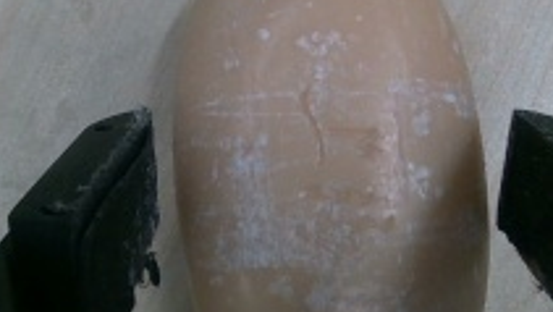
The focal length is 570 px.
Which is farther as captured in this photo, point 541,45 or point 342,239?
point 541,45

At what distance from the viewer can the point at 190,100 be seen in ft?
0.283

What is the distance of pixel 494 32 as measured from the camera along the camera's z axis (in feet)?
0.414

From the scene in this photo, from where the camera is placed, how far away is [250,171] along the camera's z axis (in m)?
0.098

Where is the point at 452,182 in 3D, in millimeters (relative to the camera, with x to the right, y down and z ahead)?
(31, 5, 100)

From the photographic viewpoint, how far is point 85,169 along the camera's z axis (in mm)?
76

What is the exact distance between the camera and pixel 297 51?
9.8 centimetres

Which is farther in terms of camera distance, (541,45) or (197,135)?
(541,45)

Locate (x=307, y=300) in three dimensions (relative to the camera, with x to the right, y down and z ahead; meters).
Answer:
(0.005, 0.024, 0.098)

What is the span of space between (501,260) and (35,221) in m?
0.098

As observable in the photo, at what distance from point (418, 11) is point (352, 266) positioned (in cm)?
4.7

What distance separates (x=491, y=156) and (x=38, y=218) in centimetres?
9.6

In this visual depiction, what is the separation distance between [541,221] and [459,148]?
1.9cm

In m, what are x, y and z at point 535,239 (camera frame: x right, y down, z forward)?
(0.040, 0.013, 0.089)

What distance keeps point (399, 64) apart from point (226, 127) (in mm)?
33

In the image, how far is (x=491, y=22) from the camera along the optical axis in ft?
0.414

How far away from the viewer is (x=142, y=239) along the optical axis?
8.7 centimetres

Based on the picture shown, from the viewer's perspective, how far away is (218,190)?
0.323ft

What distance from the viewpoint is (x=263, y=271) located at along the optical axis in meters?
0.099
